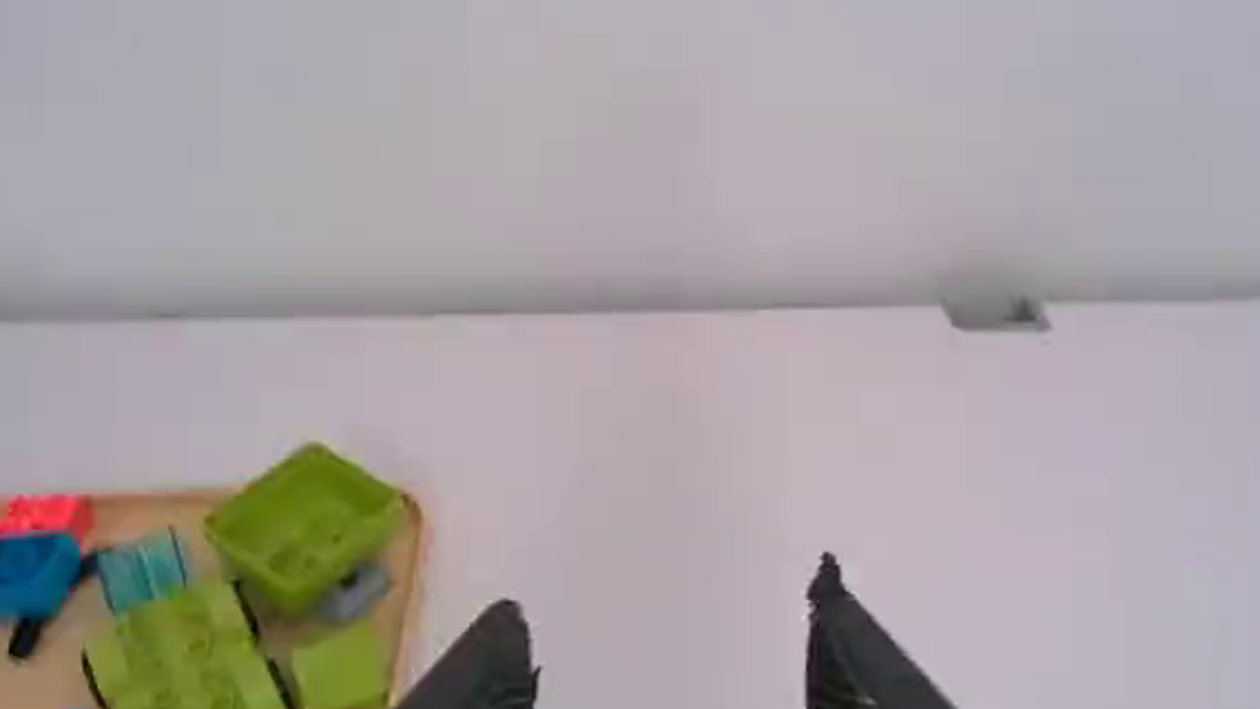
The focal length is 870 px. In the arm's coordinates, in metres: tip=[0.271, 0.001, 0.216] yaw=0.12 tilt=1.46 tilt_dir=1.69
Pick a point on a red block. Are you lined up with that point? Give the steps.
Red block: at (45, 517)
Going straight down, the gripper lands: below the picture
Error right in the picture ≈ -0.296 m
Error up in the picture ≈ 0.234 m
Picture right, in the arm's axes = (cos(yaw), sin(yaw)) = (cos(0.12), sin(0.12)) = (0.993, 0.120)
Picture up, in the arm's axes = (-sin(yaw), cos(yaw)) = (-0.120, 0.993)
Move = error right × picture right + error up × picture up = -0.296 × (0.993, 0.120) + 0.234 × (-0.120, 0.993) = (-0.322, 0.197) m
New position = tip + move = (0.271, 0.001) + (-0.322, 0.197) = (-0.051, 0.198) m
Length of the move = √((-0.322)² + 0.197²) = 0.377 m
Lined up (within 0.02 m)? 0.377 ≥ 0.02, so no
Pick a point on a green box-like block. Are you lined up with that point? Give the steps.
Green box-like block: at (311, 526)
Going straight down, the gripper lands: below the picture
Error right in the picture ≈ -0.164 m
Error up in the picture ≈ 0.224 m
Picture right, in the arm's axes = (cos(yaw), sin(yaw)) = (cos(0.12), sin(0.12)) = (0.993, 0.120)
Picture up, in the arm's axes = (-sin(yaw), cos(yaw)) = (-0.120, 0.993)
Move = error right × picture right + error up × picture up = -0.164 × (0.993, 0.120) + 0.224 × (-0.120, 0.993) = (-0.190, 0.203) m
New position = tip + move = (0.271, 0.001) + (-0.190, 0.203) = (0.081, 0.204) m
Length of the move = √((-0.190)² + 0.203²) = 0.278 m
Lined up (within 0.02 m)? 0.278 ≥ 0.02, so no
